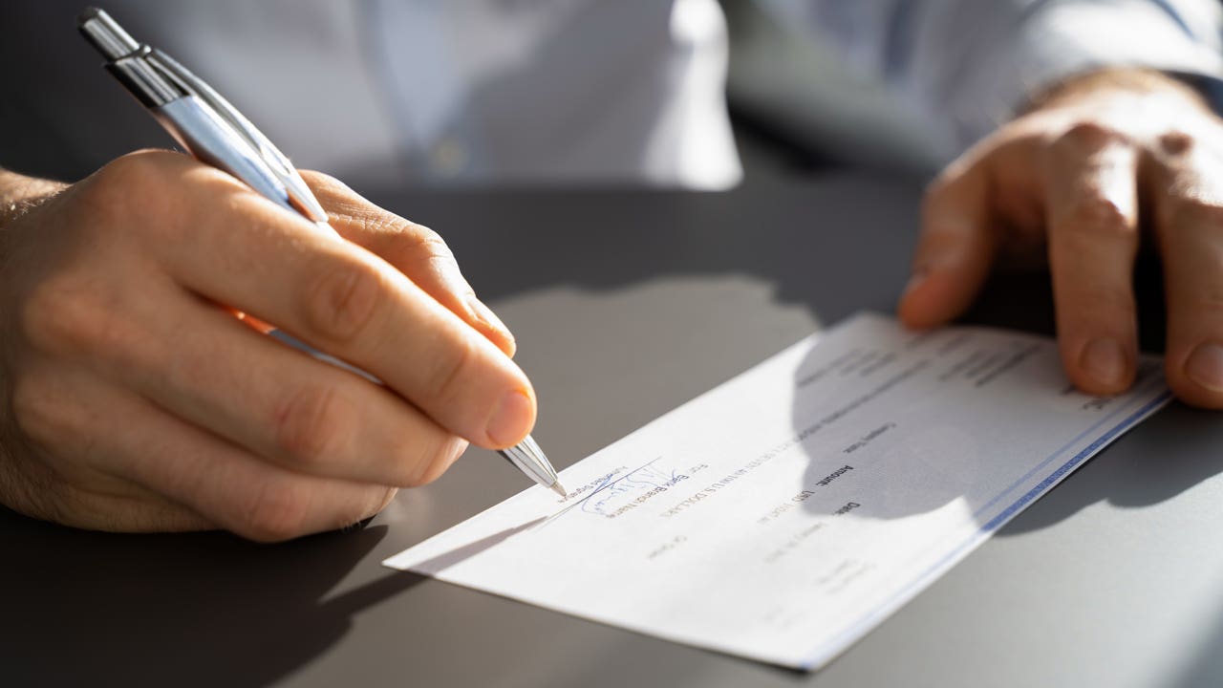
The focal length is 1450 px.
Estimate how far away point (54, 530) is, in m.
0.278
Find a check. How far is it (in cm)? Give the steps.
Pixel: (800, 492)
Endpoints: (390, 566), (1161, 382)
Apparent size = √((1161 − 390)² + (566 − 382)²) = 793 px
Real size ≈ 15.0 cm
Depth = focal length × real size ÷ apparent size = 1450 × 15.0 ÷ 793 = 27.4 cm
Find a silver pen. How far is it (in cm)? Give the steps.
Pixel: (234, 155)
Endpoints: (91, 8), (564, 488)
Apparent size = √((564 − 91)² + (488 − 8)²) = 674 px
Real size ≈ 12.5 cm
Depth = focal length × real size ÷ apparent size = 1450 × 12.5 ÷ 674 = 26.9 cm
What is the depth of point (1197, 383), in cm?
30.2
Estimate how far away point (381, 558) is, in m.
0.263
